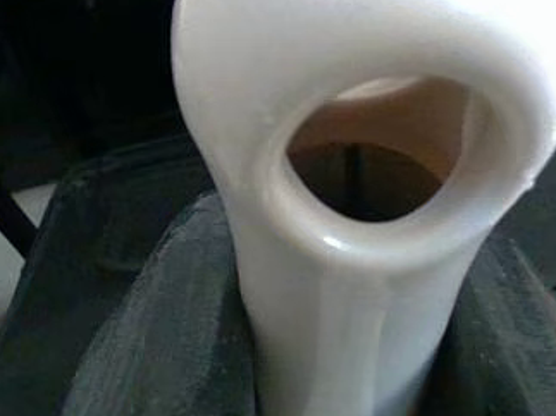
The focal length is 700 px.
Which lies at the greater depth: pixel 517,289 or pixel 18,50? pixel 18,50
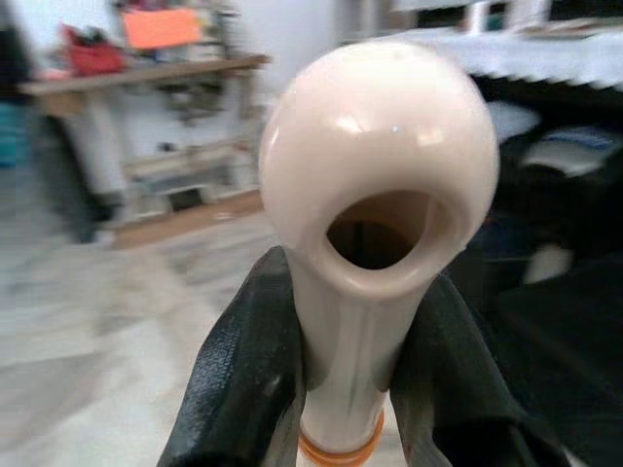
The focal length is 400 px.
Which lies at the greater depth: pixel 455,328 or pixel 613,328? pixel 613,328
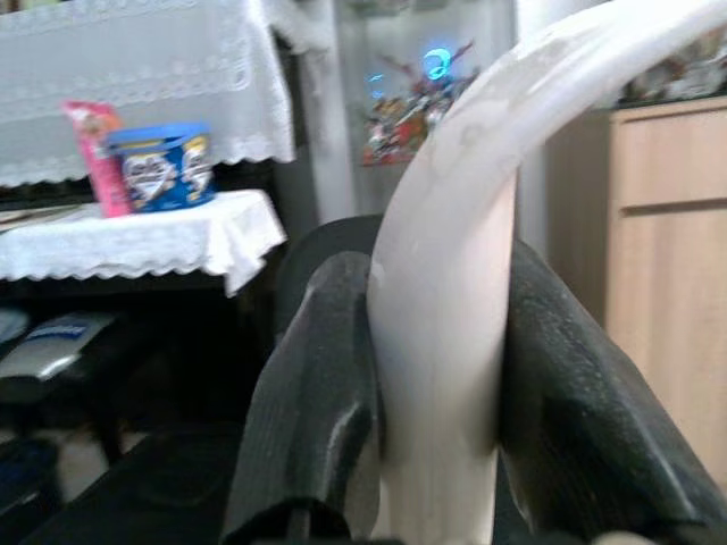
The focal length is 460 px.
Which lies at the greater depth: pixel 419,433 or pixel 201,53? pixel 201,53
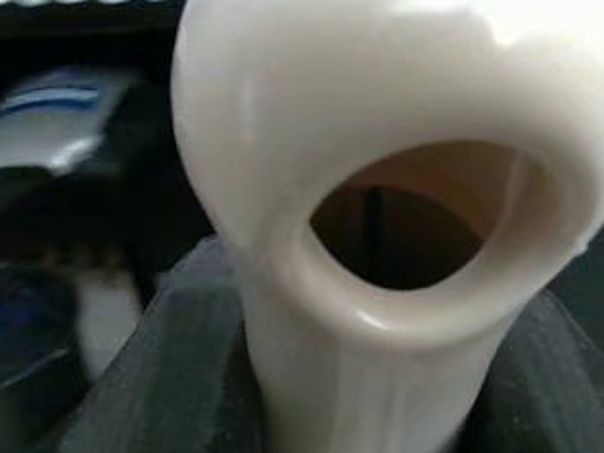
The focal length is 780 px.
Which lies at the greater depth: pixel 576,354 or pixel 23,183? pixel 23,183
